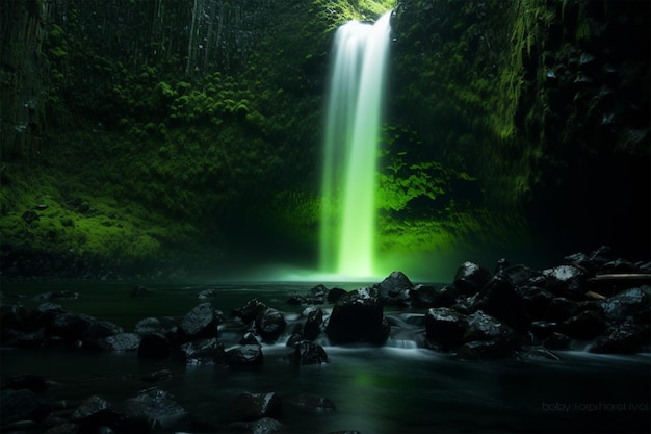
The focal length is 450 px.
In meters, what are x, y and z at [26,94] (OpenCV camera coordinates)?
(-14.81, -6.08, 22.25)

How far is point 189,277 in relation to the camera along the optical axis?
22.1 m

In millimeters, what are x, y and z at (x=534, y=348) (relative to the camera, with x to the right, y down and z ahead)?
(3216, 2021, 6930)

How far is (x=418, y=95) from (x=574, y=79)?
8.28 m

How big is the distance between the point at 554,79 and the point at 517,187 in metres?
4.21

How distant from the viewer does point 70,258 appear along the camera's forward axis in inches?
728

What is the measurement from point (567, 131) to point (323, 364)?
1191 cm

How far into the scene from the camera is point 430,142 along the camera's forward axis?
21.0 metres

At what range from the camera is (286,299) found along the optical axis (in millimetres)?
12844

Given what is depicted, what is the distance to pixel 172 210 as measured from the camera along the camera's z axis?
23.7m

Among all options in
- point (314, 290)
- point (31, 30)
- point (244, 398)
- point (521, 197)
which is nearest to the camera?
point (244, 398)

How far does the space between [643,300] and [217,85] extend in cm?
2329

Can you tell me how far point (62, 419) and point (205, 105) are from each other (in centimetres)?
2340

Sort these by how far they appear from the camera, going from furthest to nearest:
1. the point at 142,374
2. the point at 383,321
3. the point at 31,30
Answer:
the point at 31,30 → the point at 383,321 → the point at 142,374

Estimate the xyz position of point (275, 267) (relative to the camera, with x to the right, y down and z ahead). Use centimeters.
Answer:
(-281, 284, 2500)

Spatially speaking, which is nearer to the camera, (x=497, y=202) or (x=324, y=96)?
(x=497, y=202)

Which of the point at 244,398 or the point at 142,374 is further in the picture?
the point at 142,374

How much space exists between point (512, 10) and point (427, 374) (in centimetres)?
1601

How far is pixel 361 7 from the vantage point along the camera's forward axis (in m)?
30.8

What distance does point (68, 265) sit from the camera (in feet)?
60.1

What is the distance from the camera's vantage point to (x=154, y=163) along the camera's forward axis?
24.2m

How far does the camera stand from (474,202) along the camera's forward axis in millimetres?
19812

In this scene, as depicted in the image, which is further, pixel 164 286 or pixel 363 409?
pixel 164 286
